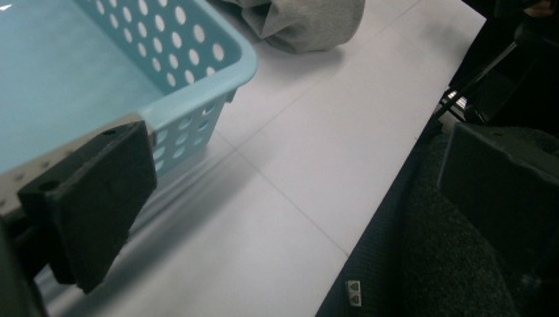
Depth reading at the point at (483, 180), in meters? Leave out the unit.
0.074
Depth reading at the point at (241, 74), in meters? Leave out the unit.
0.125
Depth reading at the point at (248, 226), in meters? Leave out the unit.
0.179
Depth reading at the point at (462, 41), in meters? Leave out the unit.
0.436
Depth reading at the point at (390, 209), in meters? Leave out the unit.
0.266
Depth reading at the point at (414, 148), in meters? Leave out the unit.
0.290
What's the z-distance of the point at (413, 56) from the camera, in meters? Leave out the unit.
0.363
